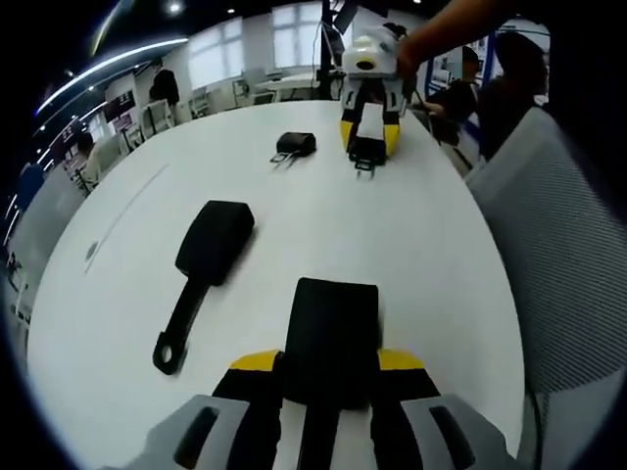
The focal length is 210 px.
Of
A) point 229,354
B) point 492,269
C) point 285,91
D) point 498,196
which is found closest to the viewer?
point 229,354

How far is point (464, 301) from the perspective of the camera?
13.8 centimetres

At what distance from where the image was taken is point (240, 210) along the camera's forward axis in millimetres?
168

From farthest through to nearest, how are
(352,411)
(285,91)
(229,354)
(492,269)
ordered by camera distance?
(285,91) > (492,269) > (229,354) > (352,411)

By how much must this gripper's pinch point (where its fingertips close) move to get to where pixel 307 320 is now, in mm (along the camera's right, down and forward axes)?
(-12, -22, -11)

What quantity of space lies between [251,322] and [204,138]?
50.2 cm

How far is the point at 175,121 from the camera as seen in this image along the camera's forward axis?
83.91 inches

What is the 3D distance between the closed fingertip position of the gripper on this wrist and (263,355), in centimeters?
4.1

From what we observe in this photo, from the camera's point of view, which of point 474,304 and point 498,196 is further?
point 498,196

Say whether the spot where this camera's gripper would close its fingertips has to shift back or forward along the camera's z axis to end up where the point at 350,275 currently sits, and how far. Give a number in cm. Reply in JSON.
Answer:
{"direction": "forward", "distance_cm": 4.3}

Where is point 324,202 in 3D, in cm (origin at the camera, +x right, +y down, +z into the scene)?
(0.1, -5.1, 21.3)

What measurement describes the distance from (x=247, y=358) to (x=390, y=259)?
130 millimetres

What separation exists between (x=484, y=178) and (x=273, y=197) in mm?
292

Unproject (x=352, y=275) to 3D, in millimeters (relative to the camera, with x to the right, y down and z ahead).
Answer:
(22, 19, 159)

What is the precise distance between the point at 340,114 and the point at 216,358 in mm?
539

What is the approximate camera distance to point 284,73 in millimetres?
2604

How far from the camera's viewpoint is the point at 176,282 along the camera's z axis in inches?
6.19

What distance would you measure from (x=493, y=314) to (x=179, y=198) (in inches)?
15.54

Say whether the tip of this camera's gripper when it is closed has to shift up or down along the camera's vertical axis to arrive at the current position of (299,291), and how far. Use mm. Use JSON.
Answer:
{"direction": "up", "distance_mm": 35}

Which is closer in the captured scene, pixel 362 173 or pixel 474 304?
pixel 474 304

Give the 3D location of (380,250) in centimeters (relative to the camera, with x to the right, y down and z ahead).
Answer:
(4.8, 0.0, 17.3)

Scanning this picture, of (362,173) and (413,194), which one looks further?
(362,173)

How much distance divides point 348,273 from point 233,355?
0.106m

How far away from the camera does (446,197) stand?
0.219 meters

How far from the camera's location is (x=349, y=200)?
0.705 feet

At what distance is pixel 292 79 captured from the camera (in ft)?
4.367

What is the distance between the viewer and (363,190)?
22.6cm
